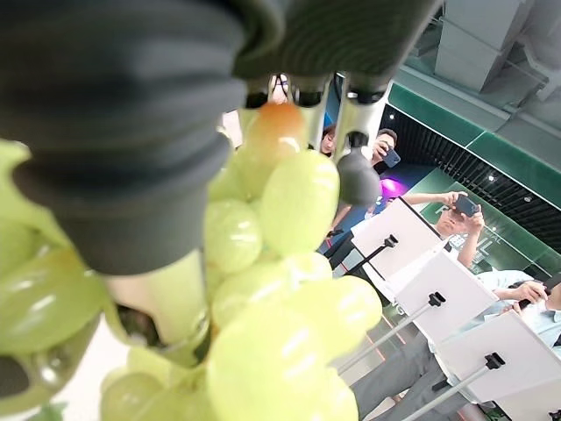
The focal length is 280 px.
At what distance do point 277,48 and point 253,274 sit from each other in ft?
0.229

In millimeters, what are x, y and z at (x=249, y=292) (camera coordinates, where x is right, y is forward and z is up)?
(-6, 93, -23)

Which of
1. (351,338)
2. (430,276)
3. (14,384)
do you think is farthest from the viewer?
(430,276)

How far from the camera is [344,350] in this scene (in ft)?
0.277

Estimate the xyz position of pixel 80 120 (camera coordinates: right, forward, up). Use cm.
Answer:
(-2.8, 4.1, 1.5)

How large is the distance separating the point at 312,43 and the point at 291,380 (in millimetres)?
91

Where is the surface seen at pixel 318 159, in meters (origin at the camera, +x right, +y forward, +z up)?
(0.017, 0.091, 0.021)

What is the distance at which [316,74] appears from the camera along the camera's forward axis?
93 millimetres

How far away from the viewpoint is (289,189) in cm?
9.3

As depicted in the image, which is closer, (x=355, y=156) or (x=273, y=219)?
(x=273, y=219)

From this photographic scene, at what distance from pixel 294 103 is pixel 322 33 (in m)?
0.044

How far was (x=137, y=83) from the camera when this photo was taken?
4.1 cm

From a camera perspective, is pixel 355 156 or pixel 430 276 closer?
pixel 355 156

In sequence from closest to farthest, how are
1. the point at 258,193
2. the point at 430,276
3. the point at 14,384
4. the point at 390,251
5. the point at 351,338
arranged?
the point at 14,384, the point at 351,338, the point at 258,193, the point at 430,276, the point at 390,251

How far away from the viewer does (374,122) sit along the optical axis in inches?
4.99

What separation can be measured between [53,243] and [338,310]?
0.080m

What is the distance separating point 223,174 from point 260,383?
0.237 feet

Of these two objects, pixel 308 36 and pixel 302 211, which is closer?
pixel 308 36

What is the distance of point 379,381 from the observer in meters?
1.103

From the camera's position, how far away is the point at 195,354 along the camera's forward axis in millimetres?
80

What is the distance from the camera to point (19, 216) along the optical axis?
68 mm

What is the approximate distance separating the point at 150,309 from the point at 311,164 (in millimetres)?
63

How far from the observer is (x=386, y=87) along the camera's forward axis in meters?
0.110
